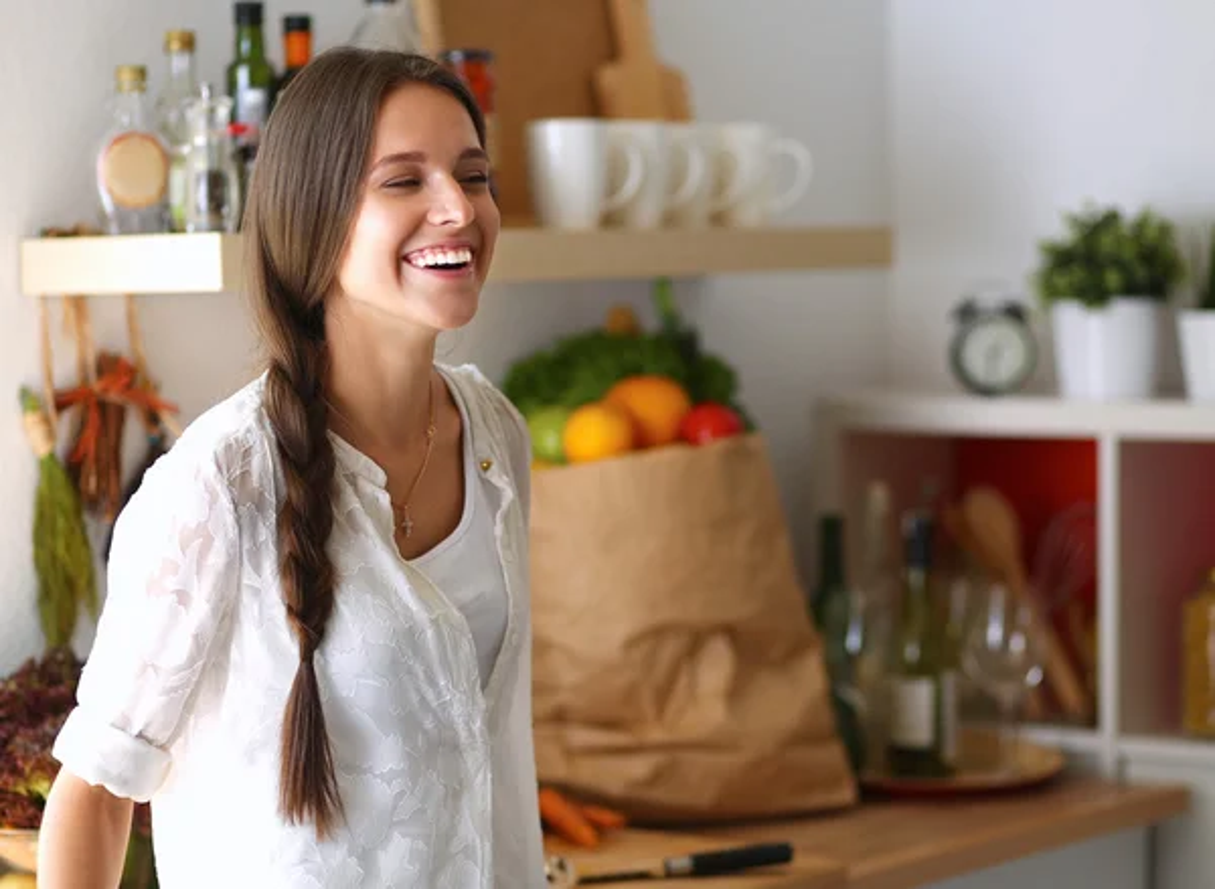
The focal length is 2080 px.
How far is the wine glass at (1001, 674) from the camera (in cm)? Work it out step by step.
Endpoints: (1000, 582), (1000, 769)
Physical size ≈ 22.3 cm
Size in the image = 769 - 582 = 187 px
Distance from the camera = focal length * physical size / size in the image = 2080 * 22.3 / 187 = 248.0 cm
